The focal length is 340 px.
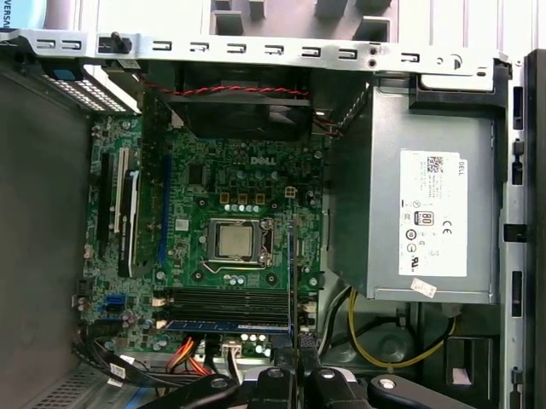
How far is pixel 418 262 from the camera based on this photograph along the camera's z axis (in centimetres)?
20.8

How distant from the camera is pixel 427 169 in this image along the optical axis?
21.1 centimetres

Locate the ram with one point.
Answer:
(292, 282)

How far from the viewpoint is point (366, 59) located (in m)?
0.20

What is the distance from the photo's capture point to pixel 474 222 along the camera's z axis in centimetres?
20.9

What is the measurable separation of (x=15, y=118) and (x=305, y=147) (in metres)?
0.25

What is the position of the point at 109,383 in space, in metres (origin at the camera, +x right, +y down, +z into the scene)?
(-0.150, 0.163, 0.310)

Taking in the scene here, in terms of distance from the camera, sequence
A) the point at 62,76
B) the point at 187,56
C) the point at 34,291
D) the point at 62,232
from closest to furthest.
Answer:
the point at 187,56
the point at 62,76
the point at 34,291
the point at 62,232

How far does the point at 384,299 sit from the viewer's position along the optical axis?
0.21 metres

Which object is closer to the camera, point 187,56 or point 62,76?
point 187,56

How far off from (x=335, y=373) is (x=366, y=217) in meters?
0.12

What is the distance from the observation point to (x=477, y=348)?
0.679 feet

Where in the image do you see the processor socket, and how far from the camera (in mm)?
(232, 241), 343 mm

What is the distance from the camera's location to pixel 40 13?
0.35m

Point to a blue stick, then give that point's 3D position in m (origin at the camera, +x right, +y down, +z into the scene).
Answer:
(226, 324), at (-0.044, 0.115, 0.333)

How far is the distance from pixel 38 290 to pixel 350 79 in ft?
0.99

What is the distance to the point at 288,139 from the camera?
0.30 meters

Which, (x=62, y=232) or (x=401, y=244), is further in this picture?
(x=62, y=232)

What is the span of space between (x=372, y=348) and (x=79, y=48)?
0.36 m

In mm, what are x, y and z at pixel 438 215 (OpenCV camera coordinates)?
(104, 4, 210)
